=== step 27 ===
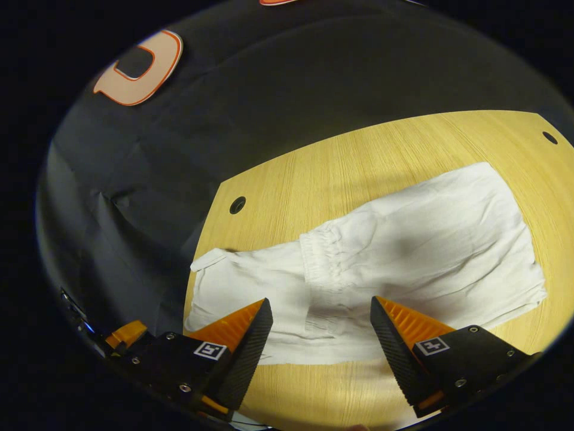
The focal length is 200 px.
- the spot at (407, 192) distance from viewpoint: 21.0 cm
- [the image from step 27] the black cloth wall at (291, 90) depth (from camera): 29.5 cm
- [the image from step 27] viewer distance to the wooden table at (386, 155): 31.2 cm
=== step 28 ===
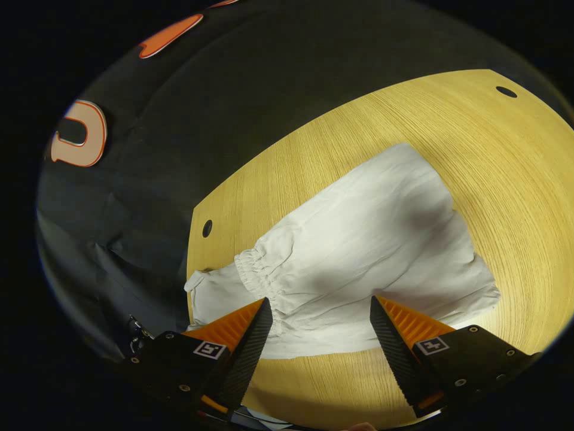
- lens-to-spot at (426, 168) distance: 16.2 cm
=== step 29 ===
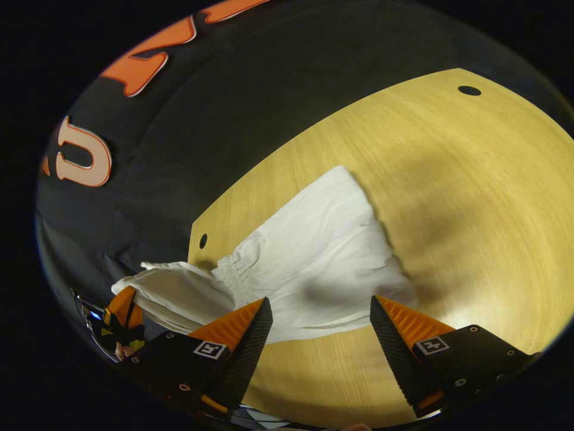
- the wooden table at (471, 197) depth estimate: 15.8 cm
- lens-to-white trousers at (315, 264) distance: 22.3 cm
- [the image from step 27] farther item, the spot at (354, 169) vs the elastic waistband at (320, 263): the spot at (354, 169)
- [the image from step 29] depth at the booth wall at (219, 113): 34.7 cm
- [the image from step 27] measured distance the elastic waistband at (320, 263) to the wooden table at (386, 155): 26.6 cm
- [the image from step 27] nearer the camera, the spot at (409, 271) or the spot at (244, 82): the spot at (409, 271)
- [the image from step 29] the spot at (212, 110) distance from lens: 33.5 cm
